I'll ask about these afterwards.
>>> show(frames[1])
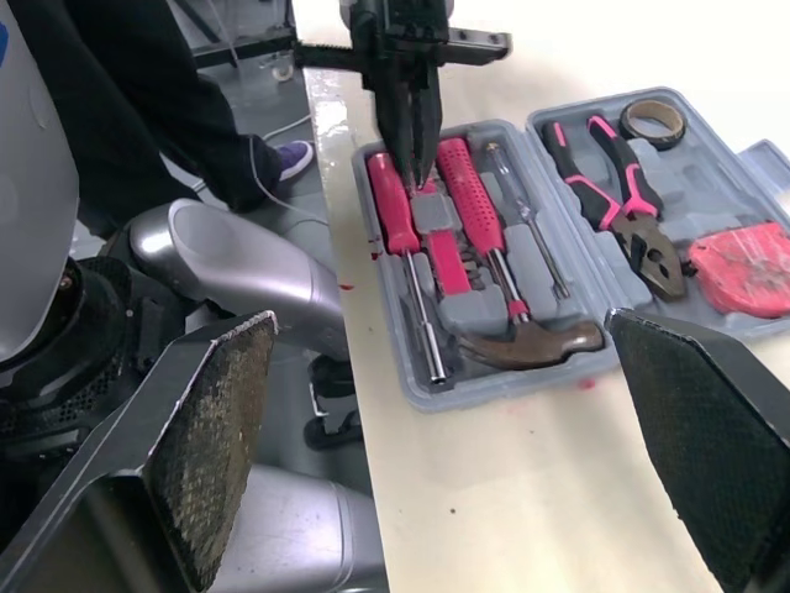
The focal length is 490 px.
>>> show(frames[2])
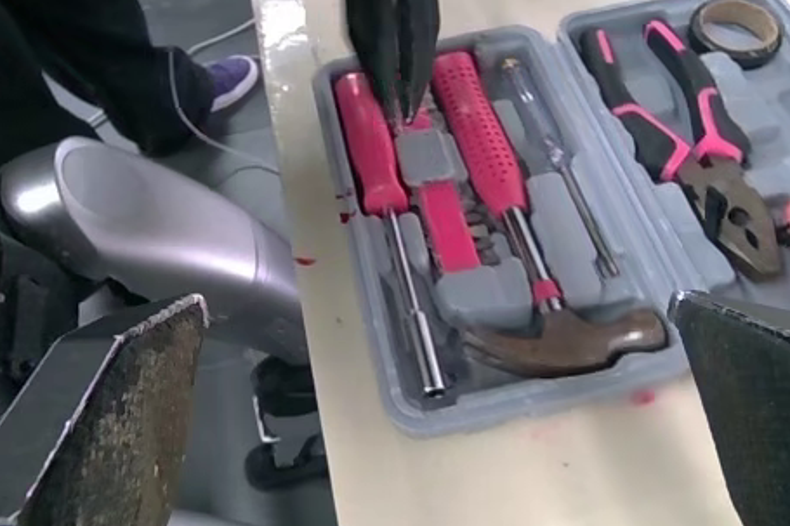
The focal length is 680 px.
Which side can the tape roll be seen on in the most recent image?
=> Right.
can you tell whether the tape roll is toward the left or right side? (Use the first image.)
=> Right.
